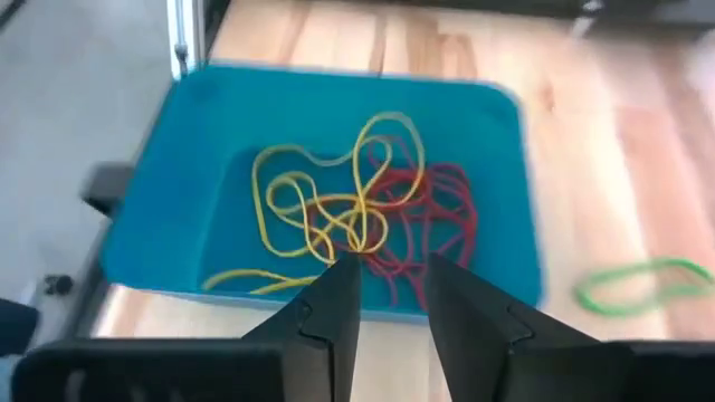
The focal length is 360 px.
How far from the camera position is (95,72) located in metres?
1.385

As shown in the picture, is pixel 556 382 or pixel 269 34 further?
pixel 269 34

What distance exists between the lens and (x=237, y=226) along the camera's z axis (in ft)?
0.737

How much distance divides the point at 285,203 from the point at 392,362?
0.371ft

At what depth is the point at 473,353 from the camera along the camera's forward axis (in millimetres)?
72

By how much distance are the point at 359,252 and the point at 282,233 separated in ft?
0.160

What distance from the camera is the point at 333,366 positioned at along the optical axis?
0.061 metres

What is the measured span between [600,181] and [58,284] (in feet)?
4.204

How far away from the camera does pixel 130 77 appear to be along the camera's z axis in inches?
54.04

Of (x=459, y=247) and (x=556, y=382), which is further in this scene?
(x=459, y=247)

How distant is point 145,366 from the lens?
1.43 inches

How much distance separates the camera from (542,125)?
0.266 m

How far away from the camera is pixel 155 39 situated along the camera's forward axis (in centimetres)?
146.7

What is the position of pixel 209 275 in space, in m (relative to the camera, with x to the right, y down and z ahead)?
(-0.088, 0.042, 0.211)

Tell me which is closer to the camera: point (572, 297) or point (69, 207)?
point (572, 297)

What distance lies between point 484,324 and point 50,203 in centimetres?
145.9

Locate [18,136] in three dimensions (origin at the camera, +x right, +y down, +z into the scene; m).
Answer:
(-1.178, -0.228, 1.244)

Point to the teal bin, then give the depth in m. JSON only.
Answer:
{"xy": [146, 212], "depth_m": 0.166}
